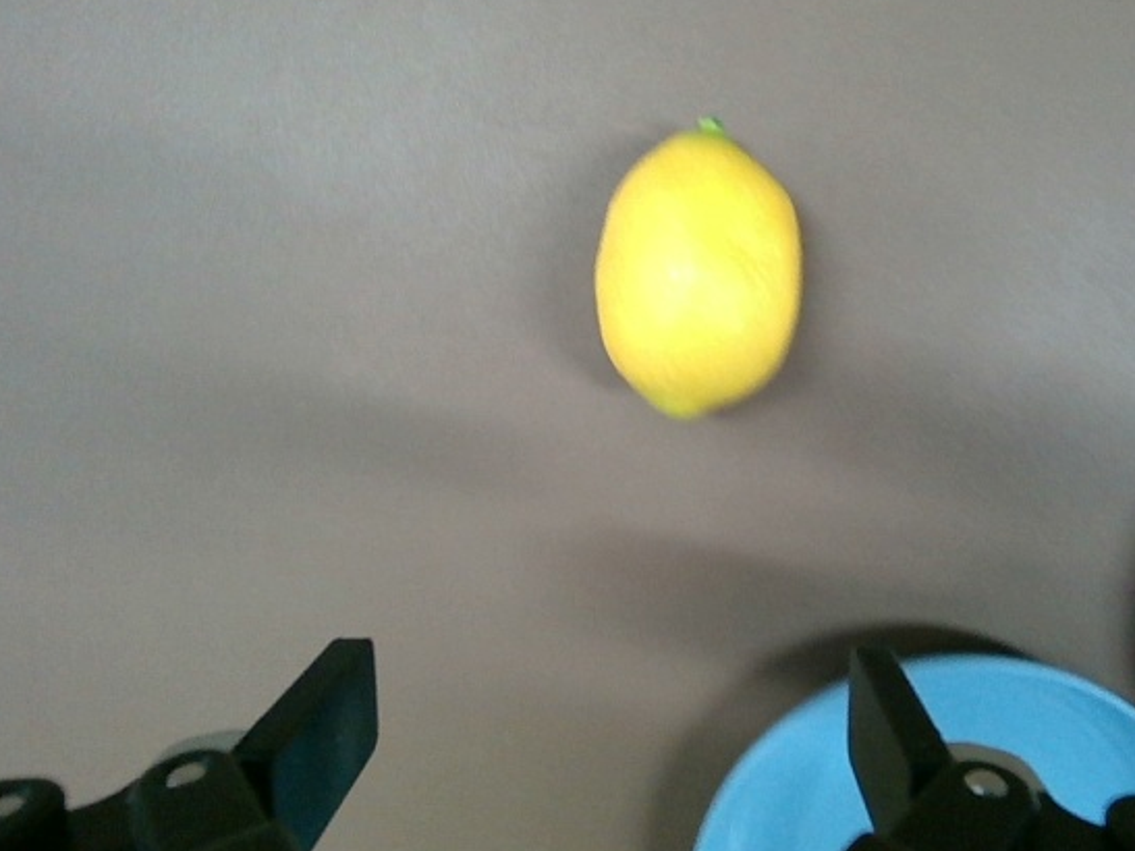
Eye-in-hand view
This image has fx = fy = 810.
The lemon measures 7.3 centimeters across.
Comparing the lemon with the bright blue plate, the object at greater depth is the bright blue plate.
